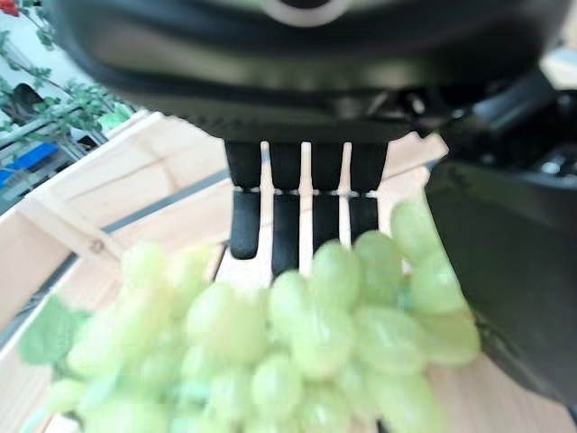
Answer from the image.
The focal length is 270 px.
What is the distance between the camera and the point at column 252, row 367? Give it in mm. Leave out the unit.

93

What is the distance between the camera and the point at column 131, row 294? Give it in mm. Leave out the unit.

111

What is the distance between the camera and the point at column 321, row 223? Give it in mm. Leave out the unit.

120

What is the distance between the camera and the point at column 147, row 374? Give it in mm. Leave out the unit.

105

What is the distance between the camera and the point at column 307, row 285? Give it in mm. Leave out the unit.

90

